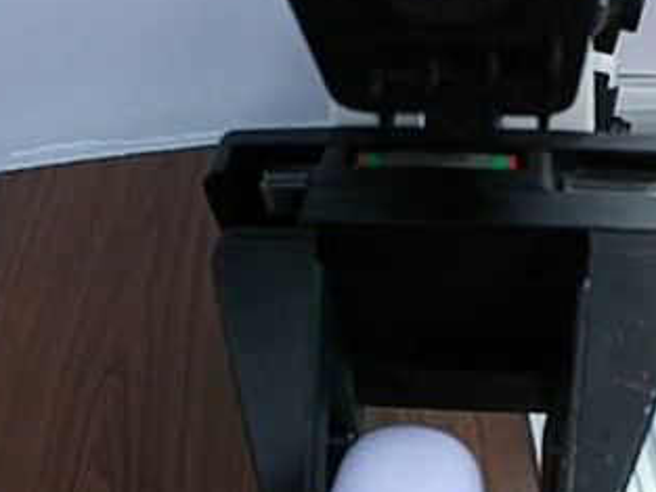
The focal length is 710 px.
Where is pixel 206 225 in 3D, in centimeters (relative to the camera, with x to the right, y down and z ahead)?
(-10.1, -1.8, 58.0)

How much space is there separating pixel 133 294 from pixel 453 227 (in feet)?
1.49

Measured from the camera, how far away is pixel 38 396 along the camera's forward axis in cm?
47.7

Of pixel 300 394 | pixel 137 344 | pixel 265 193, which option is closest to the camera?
pixel 300 394

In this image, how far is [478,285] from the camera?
129 mm

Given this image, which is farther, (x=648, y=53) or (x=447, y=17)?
(x=648, y=53)

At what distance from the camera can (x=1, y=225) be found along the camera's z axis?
61.8cm

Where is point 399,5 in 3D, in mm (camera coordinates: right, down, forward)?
(7, -26, 73)

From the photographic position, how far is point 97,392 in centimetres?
47.3

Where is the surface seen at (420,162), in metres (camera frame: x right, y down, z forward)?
(0.017, -0.015, 0.128)

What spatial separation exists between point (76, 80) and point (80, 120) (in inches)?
1.96

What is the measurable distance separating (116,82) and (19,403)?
34.3 cm

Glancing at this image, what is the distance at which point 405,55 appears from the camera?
8.2 cm

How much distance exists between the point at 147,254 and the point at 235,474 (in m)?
0.22

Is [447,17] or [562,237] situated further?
[562,237]

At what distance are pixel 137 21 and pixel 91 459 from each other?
15.85 inches

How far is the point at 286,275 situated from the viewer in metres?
0.12

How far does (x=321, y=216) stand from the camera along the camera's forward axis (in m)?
0.12

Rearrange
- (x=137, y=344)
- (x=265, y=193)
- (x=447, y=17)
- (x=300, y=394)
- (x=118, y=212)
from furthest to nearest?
(x=118, y=212) → (x=137, y=344) → (x=265, y=193) → (x=300, y=394) → (x=447, y=17)

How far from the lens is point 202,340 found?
0.50 meters

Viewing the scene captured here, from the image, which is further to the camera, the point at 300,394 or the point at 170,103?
the point at 170,103

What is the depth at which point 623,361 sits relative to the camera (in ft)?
0.34

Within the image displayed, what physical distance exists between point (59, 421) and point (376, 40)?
45.0cm
